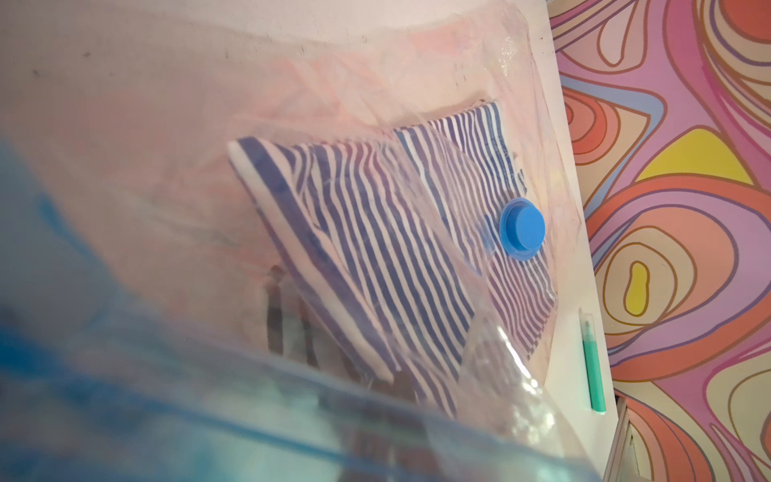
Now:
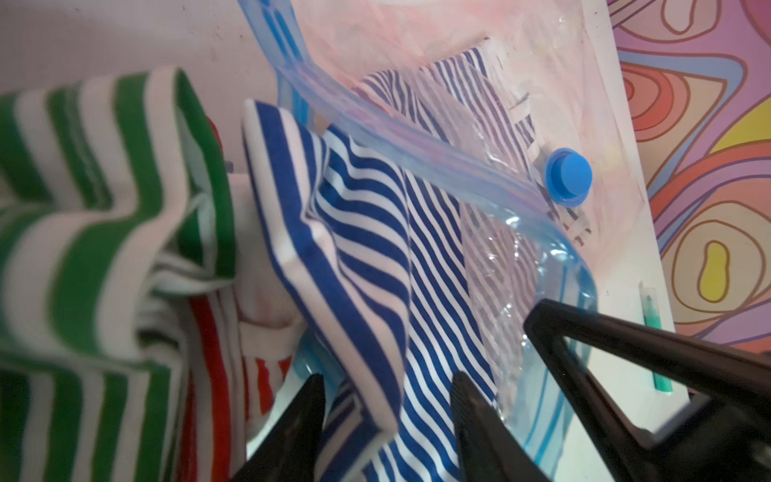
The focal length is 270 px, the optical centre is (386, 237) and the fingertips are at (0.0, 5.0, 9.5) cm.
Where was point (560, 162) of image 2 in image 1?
[515, 216]
